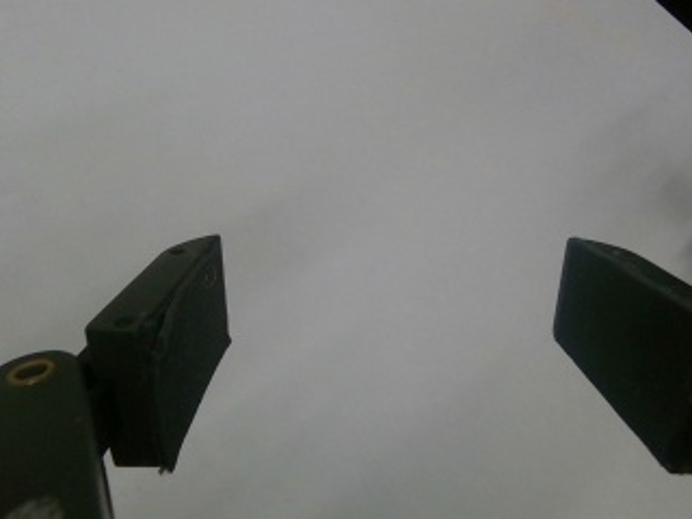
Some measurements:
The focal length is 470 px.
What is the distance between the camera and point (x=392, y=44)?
About 0.305 m.
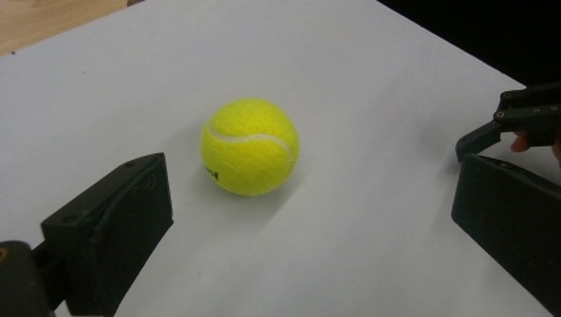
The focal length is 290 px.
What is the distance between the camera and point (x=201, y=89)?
About 0.261 m.
